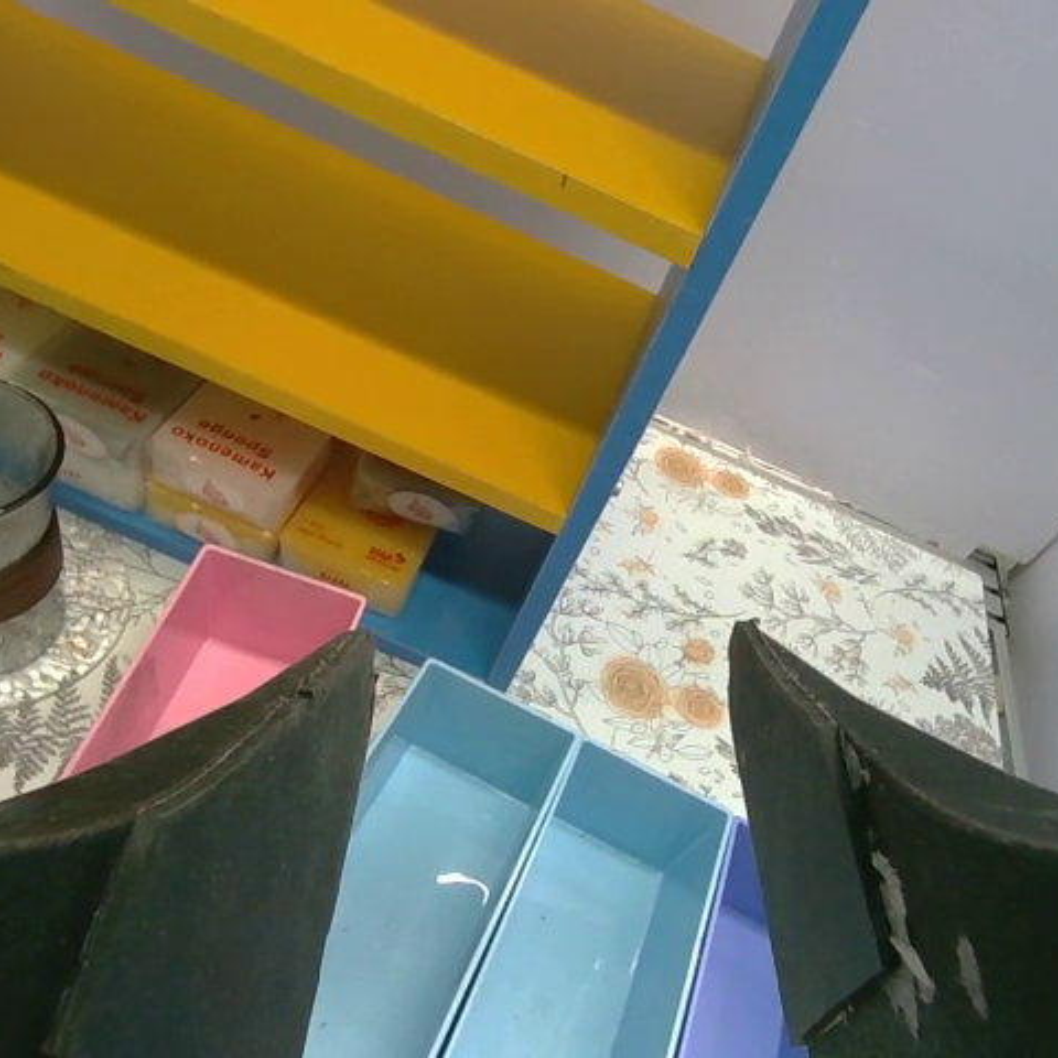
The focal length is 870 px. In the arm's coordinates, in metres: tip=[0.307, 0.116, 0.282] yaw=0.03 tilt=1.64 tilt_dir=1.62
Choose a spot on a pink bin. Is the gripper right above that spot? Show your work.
Pink bin: pixel (241, 618)
Spot straight below the gripper: (412, 919)
Gap right in the picture ≈ -0.082 m
Gap up in the picture ≈ 0.163 m
Picture right, in the arm's axes = (cos(yaw), sin(yaw)) = (cos(0.03), sin(0.03)) = (1.000, 0.030)
Picture up, in the arm's axes = (-sin(yaw), cos(yaw)) = (-0.030, 1.000)
Move = gap right · picture right + gap up · picture up = -0.082 · (1.000, 0.030) + 0.163 · (-0.030, 1.000) = (-0.087, 0.161) m
Target = tip + move = (0.307, 0.116) + (-0.087, 0.161) = (0.220, 0.277) m
Distance to move = √((-0.087)² + 0.161²) = 0.183 m
Lined up (within 0.02 m)? 0.183 ≥ 0.02, so no
